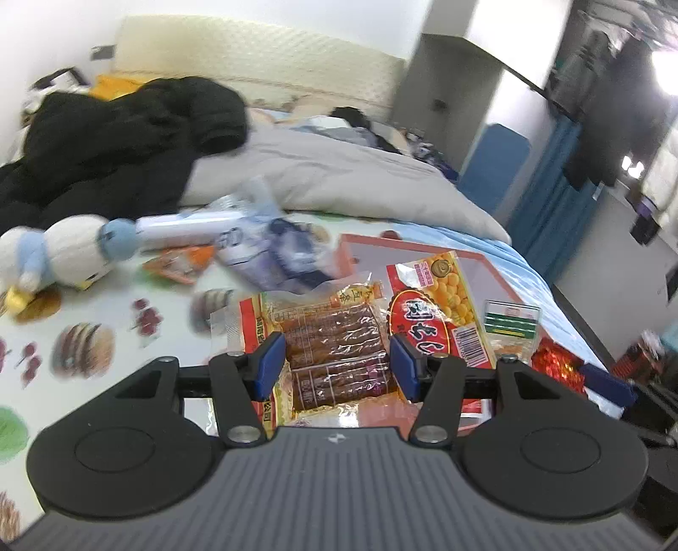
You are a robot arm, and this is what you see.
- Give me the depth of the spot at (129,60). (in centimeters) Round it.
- The camera is 122 cm from the spot at (129,60).
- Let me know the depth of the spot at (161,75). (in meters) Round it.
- 1.36 m from the camera.
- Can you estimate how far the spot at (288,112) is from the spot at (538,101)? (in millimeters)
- approx 1672 mm
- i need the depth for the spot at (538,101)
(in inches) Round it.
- The camera is 64 in from the spot at (538,101).
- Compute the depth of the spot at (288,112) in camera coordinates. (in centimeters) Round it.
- I'd estimate 164 cm.
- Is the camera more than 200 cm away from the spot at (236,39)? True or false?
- False.
